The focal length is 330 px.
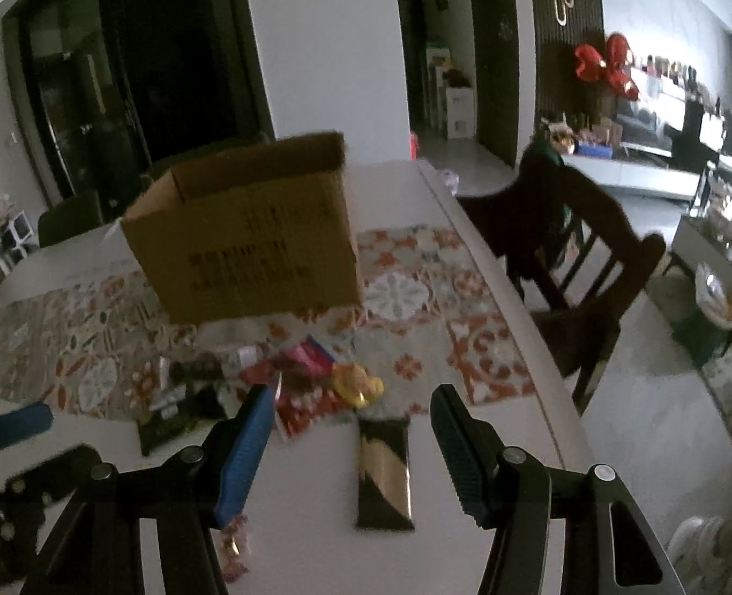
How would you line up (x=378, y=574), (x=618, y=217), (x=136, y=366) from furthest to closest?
(x=618, y=217)
(x=136, y=366)
(x=378, y=574)

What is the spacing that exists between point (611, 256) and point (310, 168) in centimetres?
42.5

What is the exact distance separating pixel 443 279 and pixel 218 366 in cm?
25.9

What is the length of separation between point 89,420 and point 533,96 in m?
2.733

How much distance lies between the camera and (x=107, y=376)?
11.82 inches

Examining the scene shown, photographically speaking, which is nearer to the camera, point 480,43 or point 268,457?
point 268,457

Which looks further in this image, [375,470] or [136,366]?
[136,366]

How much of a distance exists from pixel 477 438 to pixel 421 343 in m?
0.222

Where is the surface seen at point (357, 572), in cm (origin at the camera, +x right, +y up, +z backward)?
(-0.3, -17.9, -16.1)

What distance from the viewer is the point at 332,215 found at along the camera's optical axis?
27.5 cm

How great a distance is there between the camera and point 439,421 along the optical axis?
0.108 metres

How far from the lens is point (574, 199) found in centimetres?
44.6

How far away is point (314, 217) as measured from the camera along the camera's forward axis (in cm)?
27.6

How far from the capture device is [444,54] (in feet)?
10.098

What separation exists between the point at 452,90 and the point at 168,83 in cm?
273.8

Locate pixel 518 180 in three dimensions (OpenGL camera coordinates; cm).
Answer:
(30.2, 22.9, -57.2)

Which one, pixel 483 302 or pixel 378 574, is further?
pixel 483 302

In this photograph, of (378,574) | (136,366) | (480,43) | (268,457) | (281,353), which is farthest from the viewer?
(480,43)

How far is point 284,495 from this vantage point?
0.207 m

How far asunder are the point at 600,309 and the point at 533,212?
0.286 m

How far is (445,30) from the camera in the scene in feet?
9.686

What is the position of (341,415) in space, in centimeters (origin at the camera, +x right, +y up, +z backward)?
(-2.0, -9.5, -25.6)

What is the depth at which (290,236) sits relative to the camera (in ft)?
0.937
